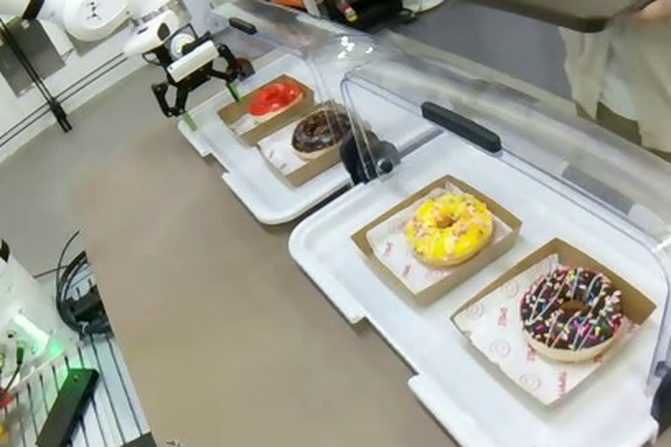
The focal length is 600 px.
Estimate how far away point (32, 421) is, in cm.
91.4
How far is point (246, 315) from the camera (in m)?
0.69
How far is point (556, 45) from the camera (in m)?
2.40
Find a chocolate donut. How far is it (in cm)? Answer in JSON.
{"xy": [309, 132], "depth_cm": 84.9}
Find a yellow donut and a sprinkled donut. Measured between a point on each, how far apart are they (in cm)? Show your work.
Yellow donut: pixel (450, 228), depth: about 61.6 cm
Sprinkled donut: pixel (572, 305), depth: about 49.4 cm
Gap in the image plane: about 11.7 cm
Depth gap = 61.6 - 49.4 = 12.2 cm
Distance = sqrt(gap in the image plane^2 + depth gap^2) = sqrt(11.7^2 + 12.2^2) = 16.9 cm
